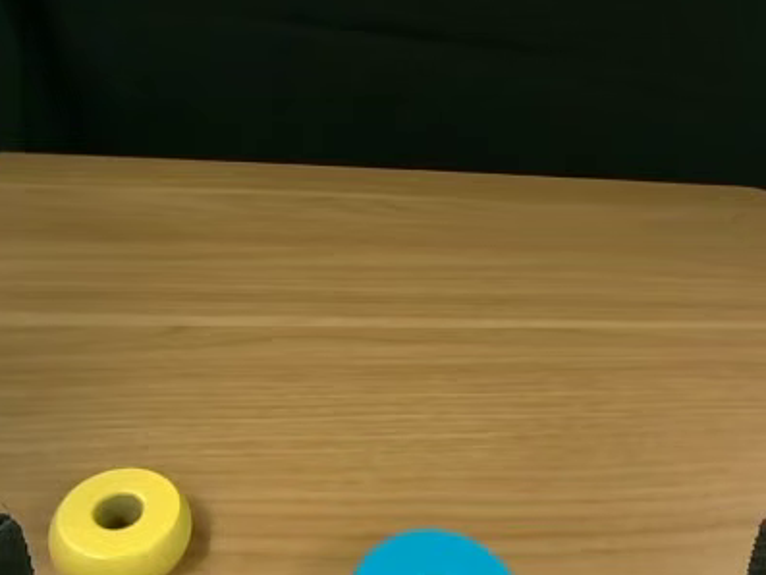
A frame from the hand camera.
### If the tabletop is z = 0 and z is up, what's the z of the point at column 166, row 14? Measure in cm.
Its height is 9.6 cm.

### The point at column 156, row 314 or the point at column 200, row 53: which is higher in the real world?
The point at column 200, row 53 is higher.

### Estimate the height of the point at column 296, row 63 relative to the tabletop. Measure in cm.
It's 6.3 cm up.

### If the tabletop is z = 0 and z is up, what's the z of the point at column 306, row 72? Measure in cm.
It's 5.5 cm up.

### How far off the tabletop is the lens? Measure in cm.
It's 23.5 cm up.

